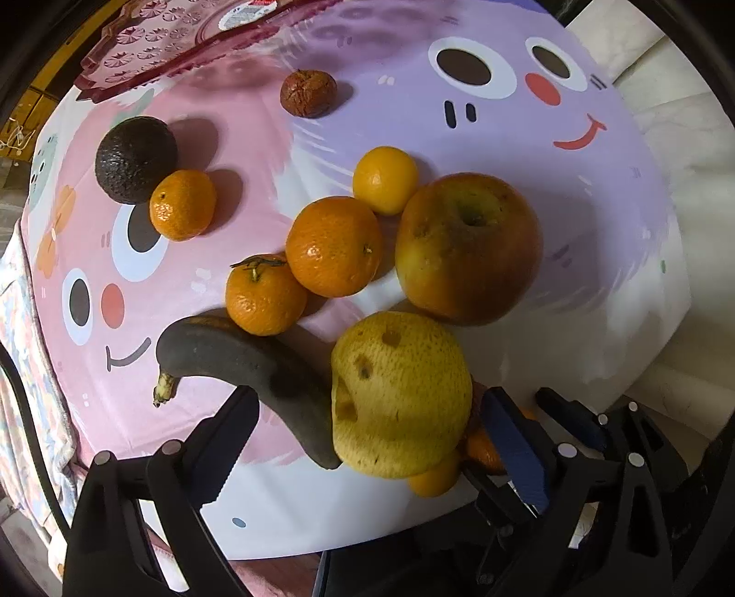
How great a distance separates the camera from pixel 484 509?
111 mm

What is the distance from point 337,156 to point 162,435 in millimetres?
231

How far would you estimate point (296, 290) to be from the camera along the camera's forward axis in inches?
4.85

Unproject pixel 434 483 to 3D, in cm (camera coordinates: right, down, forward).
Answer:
(3.9, 9.8, 13.6)

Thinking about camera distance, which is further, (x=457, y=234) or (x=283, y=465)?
(x=283, y=465)

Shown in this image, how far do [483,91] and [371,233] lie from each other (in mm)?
139

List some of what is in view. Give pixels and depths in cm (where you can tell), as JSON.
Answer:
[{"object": "large apple", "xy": [468, 248], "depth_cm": 9.2}, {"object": "blackened banana", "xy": [257, 362], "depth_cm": 12.6}, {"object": "big yellow pear", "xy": [399, 391], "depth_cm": 9.4}, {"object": "cartoon-print table cover", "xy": [528, 115], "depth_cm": 13.5}, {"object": "shrivelled brown fruit", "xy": [308, 92], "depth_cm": 11.5}, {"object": "avocado", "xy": [136, 158]}]

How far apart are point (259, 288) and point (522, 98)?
0.211 metres

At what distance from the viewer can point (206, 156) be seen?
0.139 meters

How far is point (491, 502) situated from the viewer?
113 mm

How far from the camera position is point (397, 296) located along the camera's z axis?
14.9cm

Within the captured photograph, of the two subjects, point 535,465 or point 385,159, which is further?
point 385,159

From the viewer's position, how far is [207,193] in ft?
0.407

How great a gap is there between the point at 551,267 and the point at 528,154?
0.074 meters

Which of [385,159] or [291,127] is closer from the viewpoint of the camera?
[385,159]

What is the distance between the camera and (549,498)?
51 mm

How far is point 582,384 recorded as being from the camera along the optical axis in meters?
0.156

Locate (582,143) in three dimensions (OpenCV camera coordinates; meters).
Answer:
(0.162, -0.126, 0.136)
